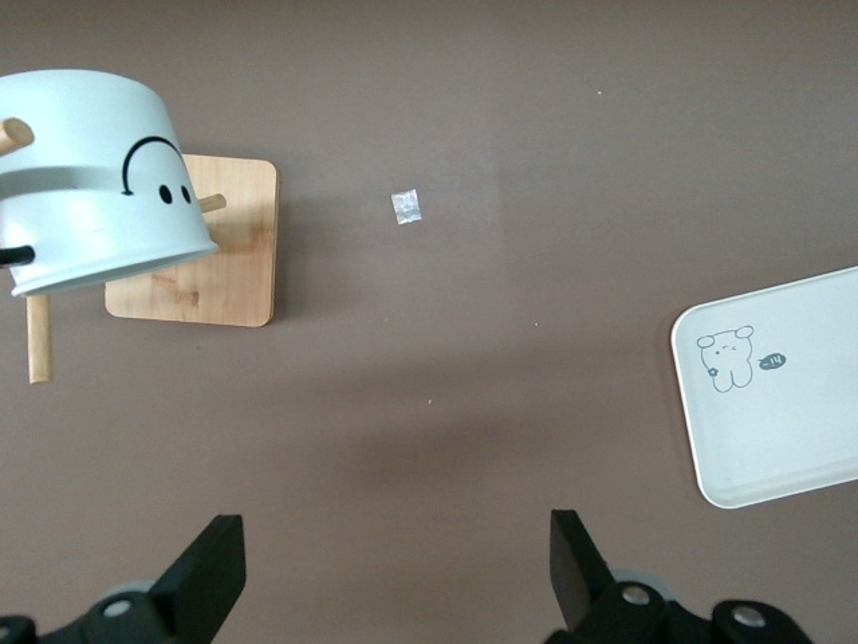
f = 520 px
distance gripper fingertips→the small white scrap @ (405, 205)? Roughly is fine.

15 inches.

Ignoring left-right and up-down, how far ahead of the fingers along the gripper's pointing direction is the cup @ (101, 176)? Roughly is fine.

3 inches.

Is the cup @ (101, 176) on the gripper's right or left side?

Left.

